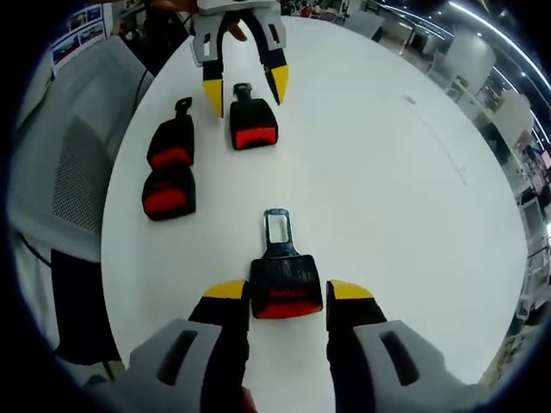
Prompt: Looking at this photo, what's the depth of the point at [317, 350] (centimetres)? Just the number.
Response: 11.5

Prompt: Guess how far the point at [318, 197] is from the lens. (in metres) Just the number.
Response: 0.181

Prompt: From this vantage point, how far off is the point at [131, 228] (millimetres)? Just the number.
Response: 145

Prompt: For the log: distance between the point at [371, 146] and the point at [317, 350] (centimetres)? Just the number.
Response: 25.6

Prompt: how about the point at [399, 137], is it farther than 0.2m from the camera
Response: yes

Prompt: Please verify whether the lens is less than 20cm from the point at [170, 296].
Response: yes

